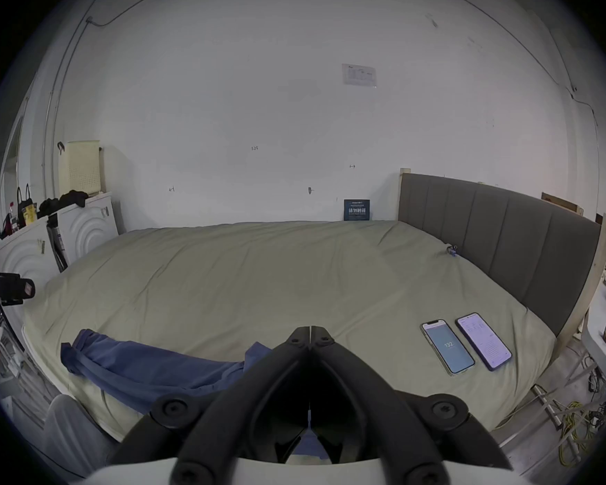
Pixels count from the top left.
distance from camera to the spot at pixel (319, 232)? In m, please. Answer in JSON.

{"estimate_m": 0.956}

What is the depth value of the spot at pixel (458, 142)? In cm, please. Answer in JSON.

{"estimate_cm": 106.6}

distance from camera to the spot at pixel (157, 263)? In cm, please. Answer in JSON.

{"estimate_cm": 65.8}

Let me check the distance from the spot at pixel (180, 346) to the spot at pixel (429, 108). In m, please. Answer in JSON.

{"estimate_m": 1.776}

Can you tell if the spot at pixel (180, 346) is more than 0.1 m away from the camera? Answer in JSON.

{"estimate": true}

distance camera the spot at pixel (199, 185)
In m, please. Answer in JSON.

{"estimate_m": 1.185}

